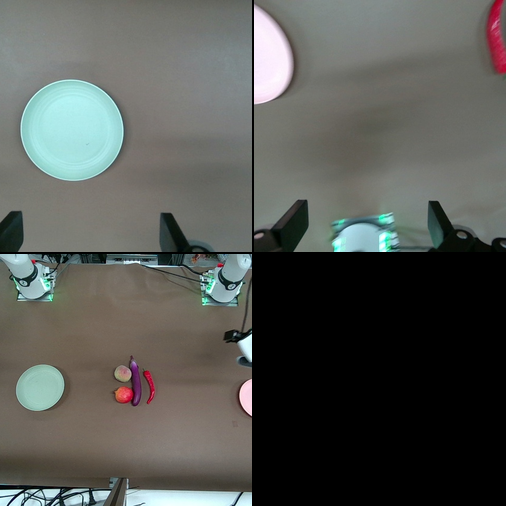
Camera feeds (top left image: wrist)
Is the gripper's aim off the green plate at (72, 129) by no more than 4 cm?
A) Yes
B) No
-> B
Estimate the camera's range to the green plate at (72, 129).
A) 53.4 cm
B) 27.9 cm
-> A
